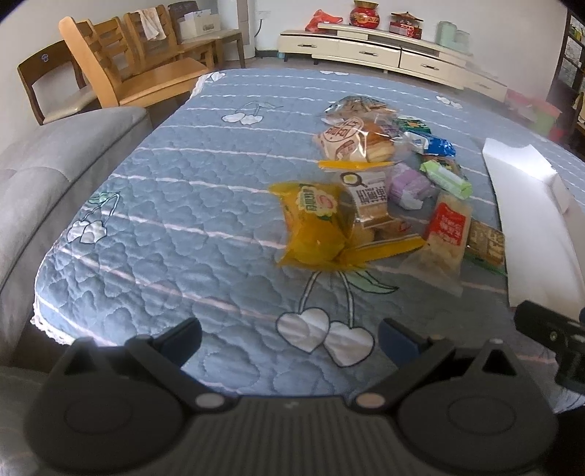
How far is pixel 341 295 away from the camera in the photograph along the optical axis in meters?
0.199

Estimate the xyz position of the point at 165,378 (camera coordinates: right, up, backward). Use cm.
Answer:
(-3.5, -3.4, -6.7)

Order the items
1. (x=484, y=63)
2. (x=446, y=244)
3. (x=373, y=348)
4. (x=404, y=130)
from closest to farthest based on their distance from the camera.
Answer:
1. (x=373, y=348)
2. (x=446, y=244)
3. (x=404, y=130)
4. (x=484, y=63)

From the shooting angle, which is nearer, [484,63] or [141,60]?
[141,60]

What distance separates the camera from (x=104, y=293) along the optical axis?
0.653ft

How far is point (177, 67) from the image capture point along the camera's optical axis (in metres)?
0.846

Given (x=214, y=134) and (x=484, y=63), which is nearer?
(x=214, y=134)

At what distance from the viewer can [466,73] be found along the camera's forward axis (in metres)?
1.686

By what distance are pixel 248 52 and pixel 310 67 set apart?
72.6 centimetres

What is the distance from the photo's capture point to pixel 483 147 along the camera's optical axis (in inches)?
13.70

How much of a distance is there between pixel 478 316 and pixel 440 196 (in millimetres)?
118

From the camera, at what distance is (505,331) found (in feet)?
0.564

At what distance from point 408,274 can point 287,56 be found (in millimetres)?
2781

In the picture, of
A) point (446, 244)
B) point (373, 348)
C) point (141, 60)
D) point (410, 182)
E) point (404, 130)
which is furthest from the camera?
point (141, 60)

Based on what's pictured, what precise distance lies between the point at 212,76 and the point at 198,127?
0.290m

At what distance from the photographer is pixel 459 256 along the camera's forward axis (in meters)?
0.194

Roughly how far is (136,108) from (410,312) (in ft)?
2.661

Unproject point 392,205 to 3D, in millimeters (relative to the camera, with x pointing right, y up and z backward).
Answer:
(99, 53, -253)

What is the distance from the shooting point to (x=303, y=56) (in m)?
2.135

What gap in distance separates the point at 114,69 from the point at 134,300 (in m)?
1.230

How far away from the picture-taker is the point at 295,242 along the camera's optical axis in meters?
0.202

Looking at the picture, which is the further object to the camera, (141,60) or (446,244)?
(141,60)

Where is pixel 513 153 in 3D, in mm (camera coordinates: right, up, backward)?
(365, 172, -314)
